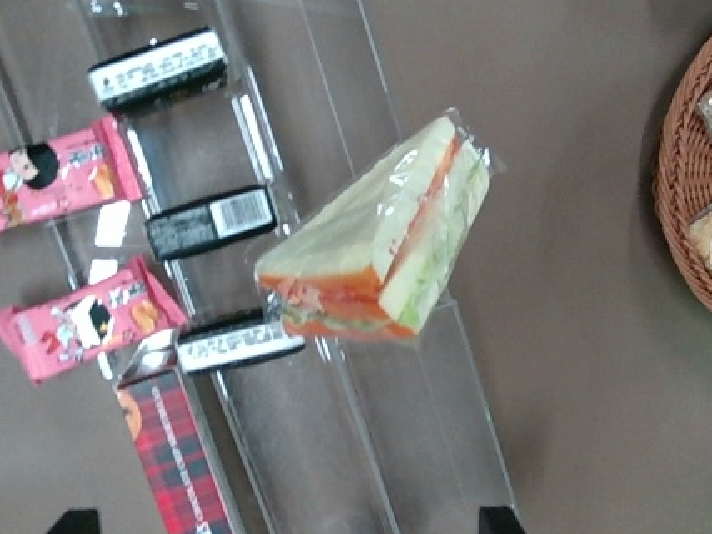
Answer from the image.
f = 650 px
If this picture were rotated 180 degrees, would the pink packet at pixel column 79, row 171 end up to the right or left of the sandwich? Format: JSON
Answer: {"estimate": "right"}
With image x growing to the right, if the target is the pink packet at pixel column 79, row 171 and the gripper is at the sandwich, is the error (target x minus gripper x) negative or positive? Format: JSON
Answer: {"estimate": "negative"}
